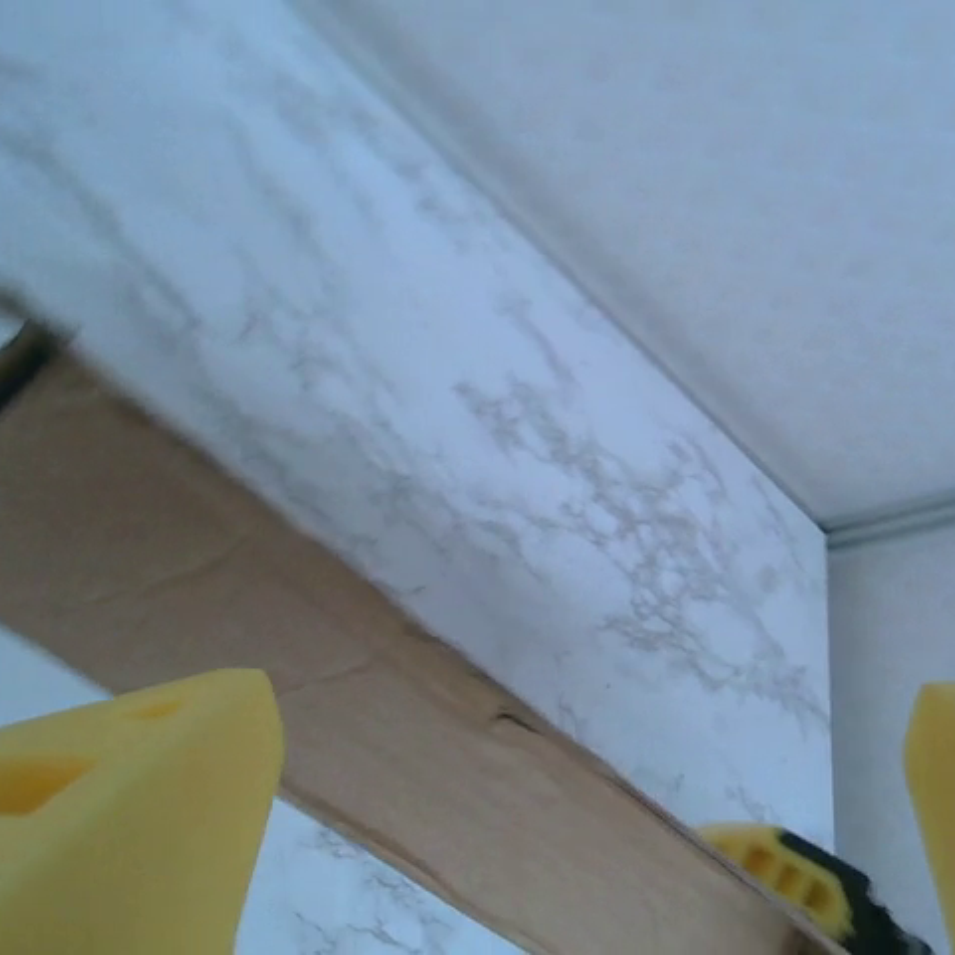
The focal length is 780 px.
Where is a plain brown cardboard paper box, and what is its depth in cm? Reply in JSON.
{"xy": [106, 542], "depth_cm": 16.2}
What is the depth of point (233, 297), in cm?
40.0
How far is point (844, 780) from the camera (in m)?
0.805
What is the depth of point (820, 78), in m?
0.504
